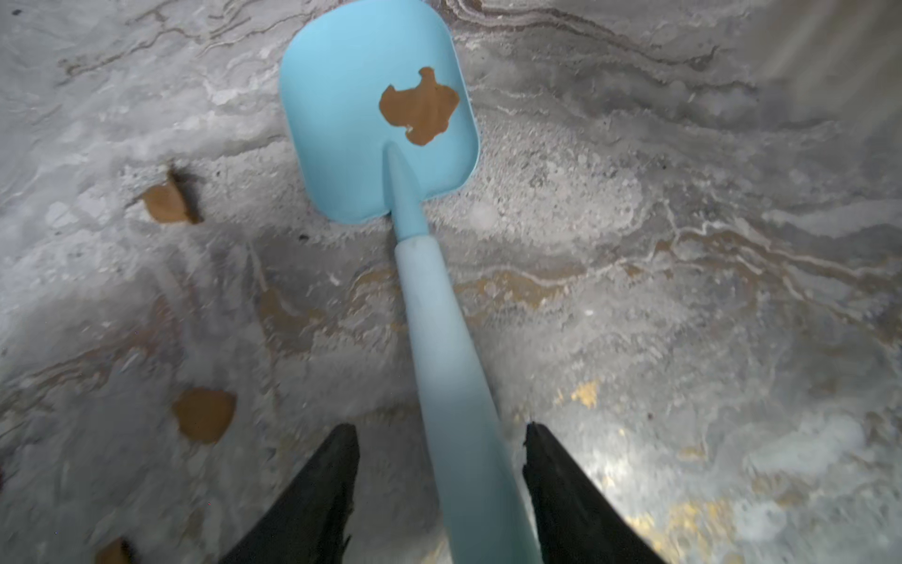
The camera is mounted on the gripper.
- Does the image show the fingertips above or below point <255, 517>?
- Above.
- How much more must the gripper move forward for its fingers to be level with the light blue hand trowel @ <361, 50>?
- 9.6 centimeters.
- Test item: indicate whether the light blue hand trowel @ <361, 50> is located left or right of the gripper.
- Left.
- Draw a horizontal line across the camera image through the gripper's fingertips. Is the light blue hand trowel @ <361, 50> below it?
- No.
